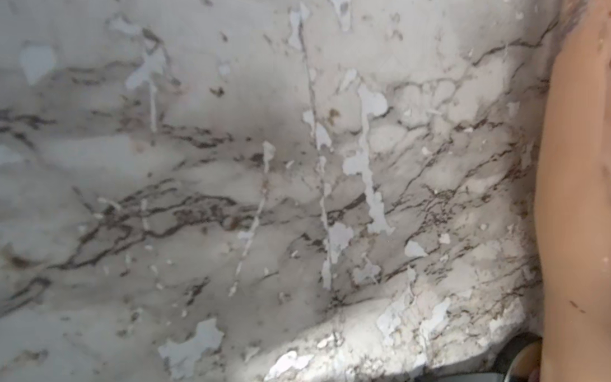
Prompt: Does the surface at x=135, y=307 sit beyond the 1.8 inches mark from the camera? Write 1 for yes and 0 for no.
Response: 1

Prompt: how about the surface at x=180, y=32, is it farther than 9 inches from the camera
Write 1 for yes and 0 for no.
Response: 0

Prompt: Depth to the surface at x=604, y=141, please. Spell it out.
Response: Four inches

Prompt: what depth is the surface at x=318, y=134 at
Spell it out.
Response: Four inches

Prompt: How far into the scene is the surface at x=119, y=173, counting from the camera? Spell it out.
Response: Four inches

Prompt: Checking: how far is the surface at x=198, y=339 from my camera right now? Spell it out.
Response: Four inches

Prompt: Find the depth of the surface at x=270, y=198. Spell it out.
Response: Four inches

